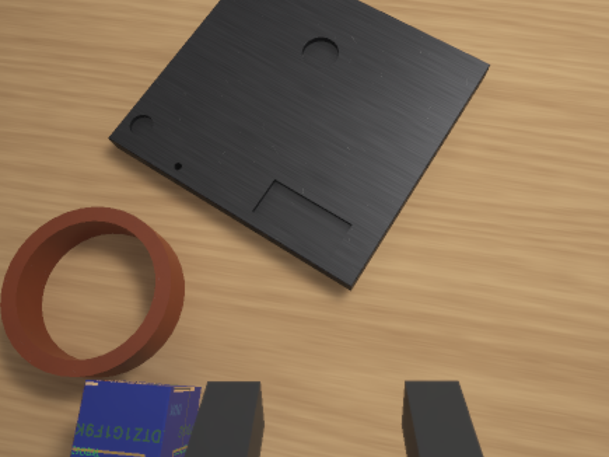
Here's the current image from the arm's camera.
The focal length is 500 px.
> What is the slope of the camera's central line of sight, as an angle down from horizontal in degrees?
72 deg.
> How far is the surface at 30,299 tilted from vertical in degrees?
0 deg.
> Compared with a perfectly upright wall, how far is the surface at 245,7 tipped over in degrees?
90 deg.
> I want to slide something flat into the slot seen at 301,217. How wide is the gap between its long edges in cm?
2.4 centimetres.
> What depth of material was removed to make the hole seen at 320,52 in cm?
0.4 centimetres.
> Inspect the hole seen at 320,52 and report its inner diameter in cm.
2.4 centimetres.
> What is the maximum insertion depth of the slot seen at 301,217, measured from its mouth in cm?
0.3 centimetres.
